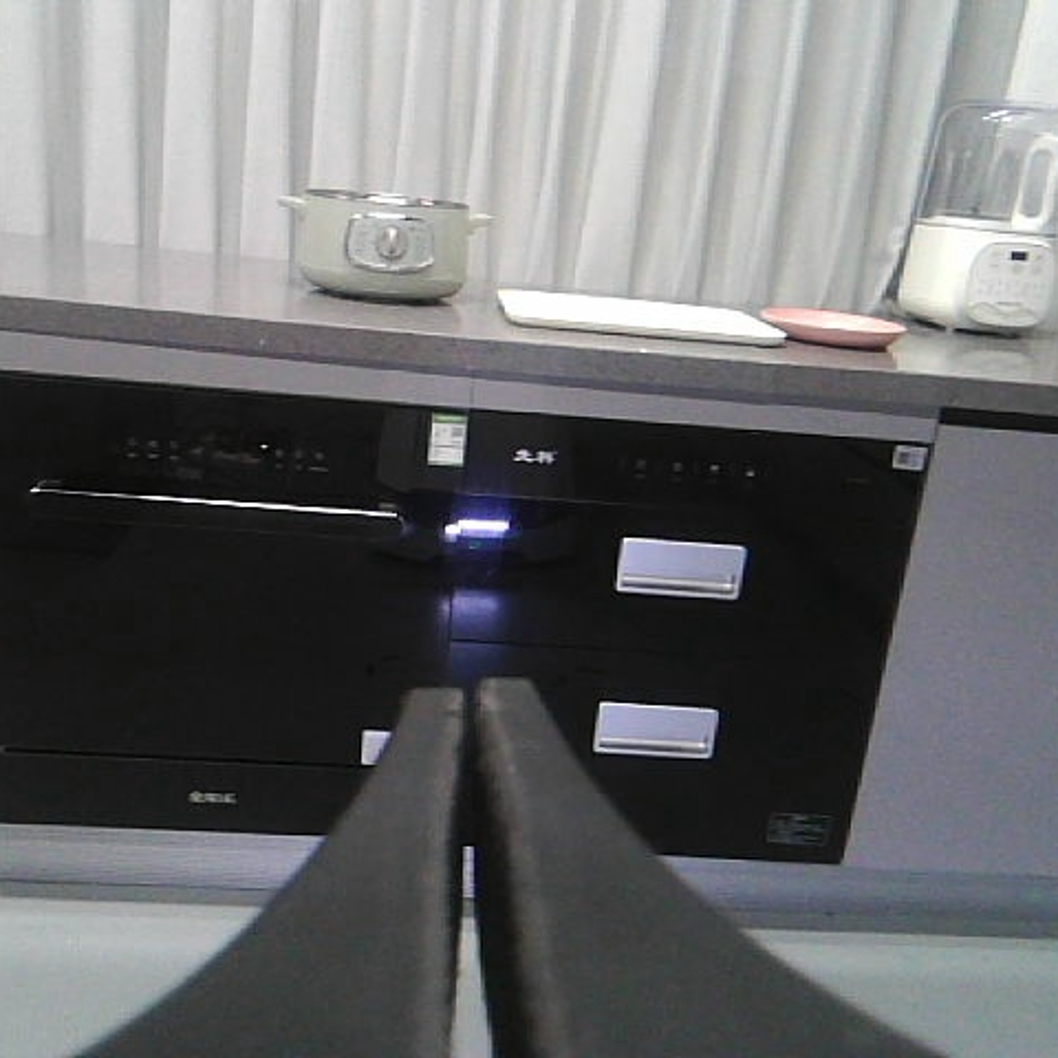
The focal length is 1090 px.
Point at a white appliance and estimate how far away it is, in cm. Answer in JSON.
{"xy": [979, 265], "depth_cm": 173.3}
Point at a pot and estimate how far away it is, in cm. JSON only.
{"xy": [391, 247], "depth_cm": 144.5}
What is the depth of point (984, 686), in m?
1.492
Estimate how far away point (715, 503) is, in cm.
139.2
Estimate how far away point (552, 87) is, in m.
1.801
